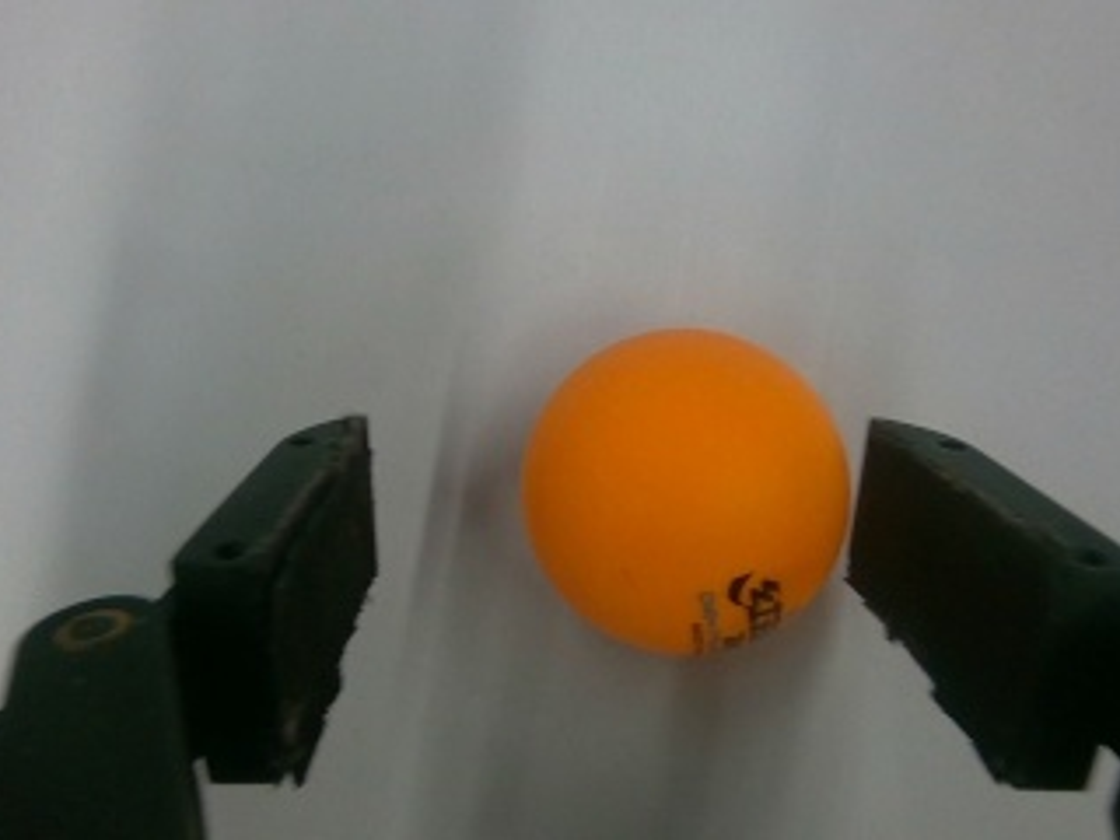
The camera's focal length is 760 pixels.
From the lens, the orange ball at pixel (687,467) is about 8.1 centimeters away.
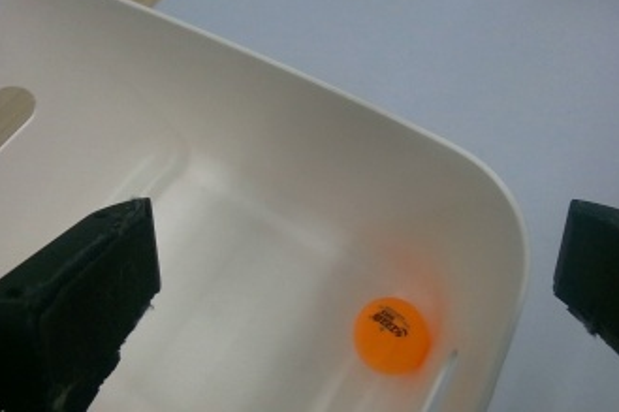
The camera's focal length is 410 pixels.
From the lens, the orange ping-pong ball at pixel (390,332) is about 23.3 centimeters away.
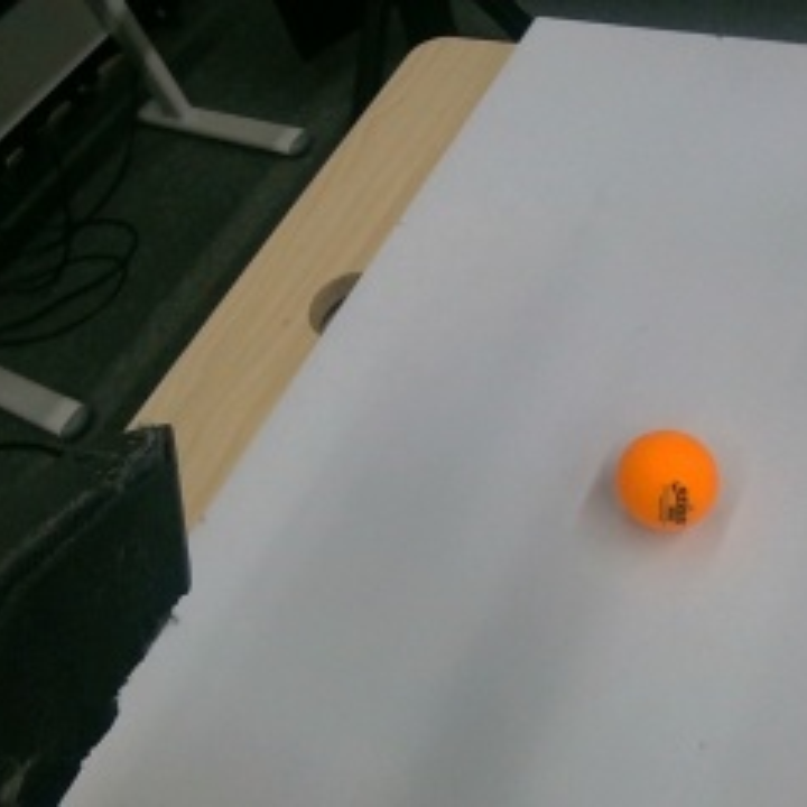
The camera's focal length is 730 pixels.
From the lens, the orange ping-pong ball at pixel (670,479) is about 27.9 centimeters away.
